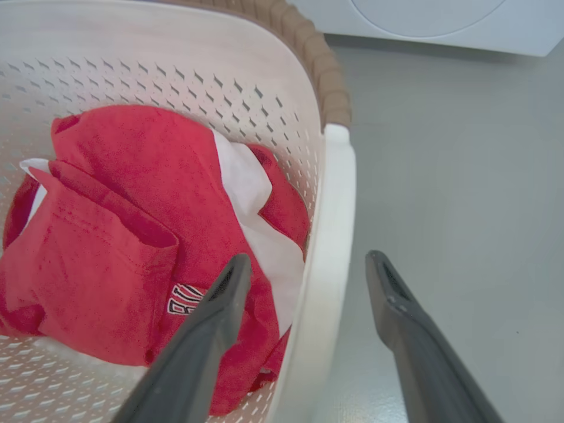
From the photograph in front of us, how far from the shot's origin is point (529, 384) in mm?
170

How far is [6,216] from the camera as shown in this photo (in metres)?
0.23

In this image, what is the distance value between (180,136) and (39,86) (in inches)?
4.74

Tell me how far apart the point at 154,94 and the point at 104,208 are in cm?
8.4

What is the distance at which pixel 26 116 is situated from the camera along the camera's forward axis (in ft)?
0.73

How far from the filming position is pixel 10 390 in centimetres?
17.1

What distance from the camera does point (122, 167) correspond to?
0.18 metres

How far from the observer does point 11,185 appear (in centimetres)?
22.9

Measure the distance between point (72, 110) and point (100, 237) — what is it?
126 millimetres

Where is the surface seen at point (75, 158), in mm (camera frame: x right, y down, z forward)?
(-127, -32, 188)

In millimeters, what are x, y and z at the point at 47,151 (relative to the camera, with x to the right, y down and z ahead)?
(-180, -46, 236)

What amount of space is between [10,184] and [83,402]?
17.0cm

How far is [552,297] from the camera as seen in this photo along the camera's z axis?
0.18 meters

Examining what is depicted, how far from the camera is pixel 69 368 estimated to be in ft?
0.63

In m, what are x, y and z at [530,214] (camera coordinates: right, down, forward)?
(0.178, 0.001, 0.193)

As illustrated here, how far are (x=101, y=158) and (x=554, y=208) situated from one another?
306mm

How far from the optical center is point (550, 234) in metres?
0.19

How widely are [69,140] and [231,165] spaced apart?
11.0 centimetres
